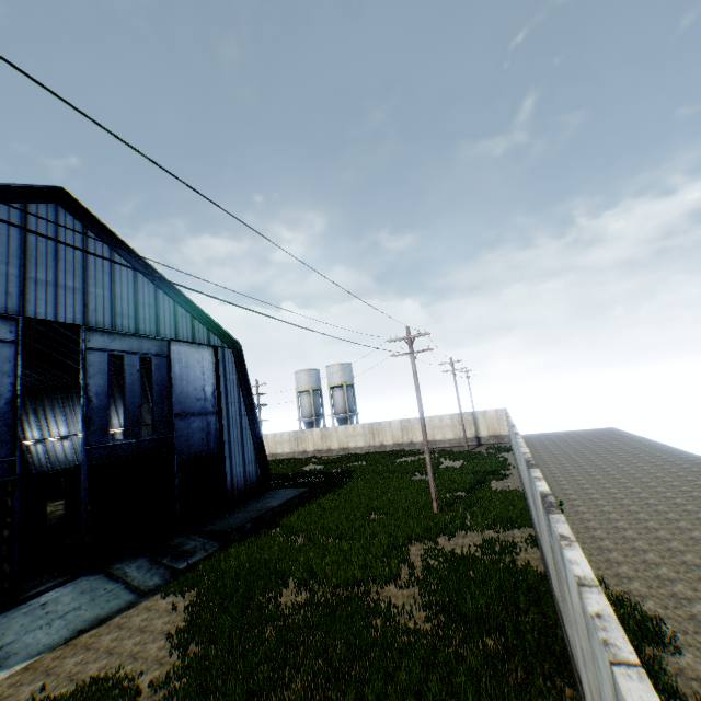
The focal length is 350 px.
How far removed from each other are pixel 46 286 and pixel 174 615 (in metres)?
14.1

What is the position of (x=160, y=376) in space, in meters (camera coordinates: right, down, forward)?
(-10.50, 1.42, 19.38)

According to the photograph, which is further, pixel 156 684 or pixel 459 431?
pixel 459 431

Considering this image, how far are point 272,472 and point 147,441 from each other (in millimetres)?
20339

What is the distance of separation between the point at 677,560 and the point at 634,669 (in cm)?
1246

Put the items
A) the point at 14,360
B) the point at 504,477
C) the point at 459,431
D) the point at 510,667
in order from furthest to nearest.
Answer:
the point at 459,431 > the point at 504,477 > the point at 14,360 > the point at 510,667

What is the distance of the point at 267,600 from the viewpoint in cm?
1152

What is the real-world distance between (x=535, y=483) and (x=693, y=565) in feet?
24.8

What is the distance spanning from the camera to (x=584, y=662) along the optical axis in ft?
15.5

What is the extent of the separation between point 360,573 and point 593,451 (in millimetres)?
25445

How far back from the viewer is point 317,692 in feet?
25.2

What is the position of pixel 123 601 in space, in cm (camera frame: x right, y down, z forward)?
(-835, 924, 1288)

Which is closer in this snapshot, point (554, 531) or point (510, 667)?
point (554, 531)

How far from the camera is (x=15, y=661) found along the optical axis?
10.1m

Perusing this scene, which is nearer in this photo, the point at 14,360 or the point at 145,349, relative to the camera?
the point at 14,360

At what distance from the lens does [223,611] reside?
431 inches

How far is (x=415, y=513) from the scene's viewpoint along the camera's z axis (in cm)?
1758

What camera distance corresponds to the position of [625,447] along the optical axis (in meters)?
28.6

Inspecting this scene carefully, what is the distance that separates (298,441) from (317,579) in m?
36.5

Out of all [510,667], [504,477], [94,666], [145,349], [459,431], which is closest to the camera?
[510,667]

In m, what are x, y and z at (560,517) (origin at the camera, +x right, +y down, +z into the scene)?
(3.50, 2.79, 5.85)

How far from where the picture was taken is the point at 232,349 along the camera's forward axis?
2536 centimetres

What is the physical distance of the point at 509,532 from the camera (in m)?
14.8
